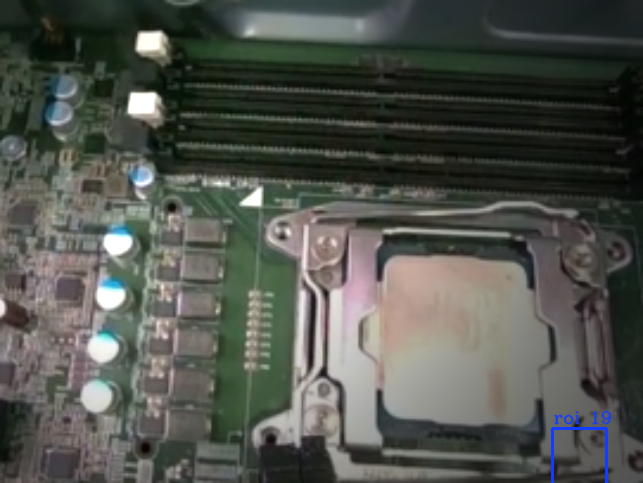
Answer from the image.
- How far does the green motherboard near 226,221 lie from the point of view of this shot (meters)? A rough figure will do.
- Maybe 0.19 m.
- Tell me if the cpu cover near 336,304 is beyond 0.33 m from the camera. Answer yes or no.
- No.
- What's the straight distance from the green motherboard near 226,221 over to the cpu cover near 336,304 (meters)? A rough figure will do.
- Estimated: 0.04 m.
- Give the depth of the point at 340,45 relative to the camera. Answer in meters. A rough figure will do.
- Somewhere near 0.21 m.
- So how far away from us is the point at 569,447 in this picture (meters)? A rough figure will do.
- Looks like 0.18 m.
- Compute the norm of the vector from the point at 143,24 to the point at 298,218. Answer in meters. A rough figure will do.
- Around 0.08 m, point to point.
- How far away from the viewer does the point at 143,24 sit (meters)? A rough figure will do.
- I'd estimate 0.21 m.
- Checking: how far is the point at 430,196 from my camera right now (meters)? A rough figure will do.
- I'd say 0.20 m.
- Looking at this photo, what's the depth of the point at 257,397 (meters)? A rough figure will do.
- About 0.18 m from the camera.
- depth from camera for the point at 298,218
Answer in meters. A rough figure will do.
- Around 0.20 m.
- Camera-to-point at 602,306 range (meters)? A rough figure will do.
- Roughly 0.19 m from the viewpoint.
